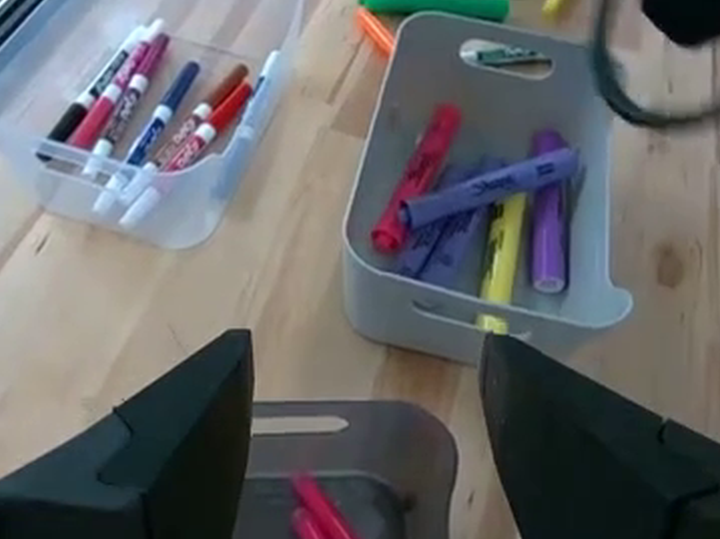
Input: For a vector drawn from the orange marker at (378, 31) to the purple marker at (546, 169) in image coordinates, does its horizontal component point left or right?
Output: right
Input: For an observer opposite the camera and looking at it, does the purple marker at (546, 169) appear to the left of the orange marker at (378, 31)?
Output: yes
